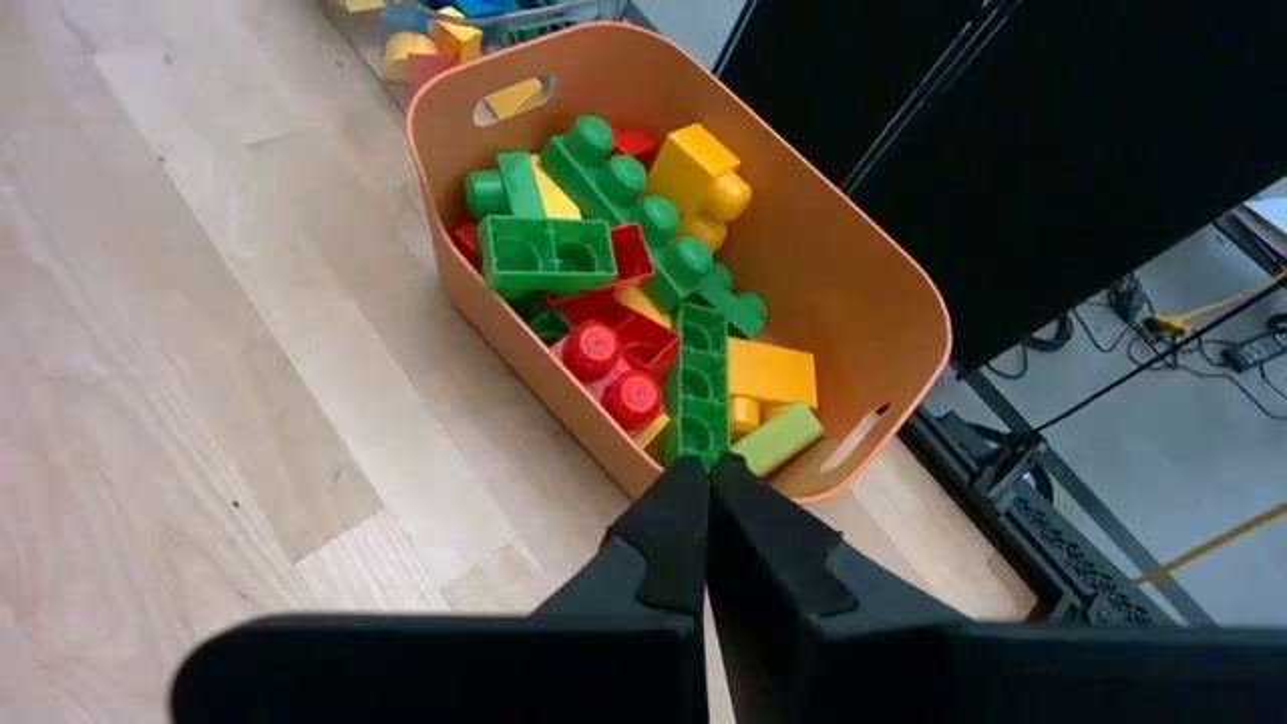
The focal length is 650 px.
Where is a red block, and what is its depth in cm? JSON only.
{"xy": [636, 143], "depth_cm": 41.4}
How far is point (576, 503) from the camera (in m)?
0.362
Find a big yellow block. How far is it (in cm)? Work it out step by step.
Position in the image: (771, 371)
Opposite edges: (768, 400), (777, 346)
Size in pixels = √((777 − 768)² + (400 − 346)²) = 55 px
Actual size ≈ 3.6 cm
Depth = focal length × actual size ÷ size in pixels = 650 × 3.6 ÷ 55 = 42.5 cm
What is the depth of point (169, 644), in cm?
27.9
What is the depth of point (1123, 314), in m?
2.055
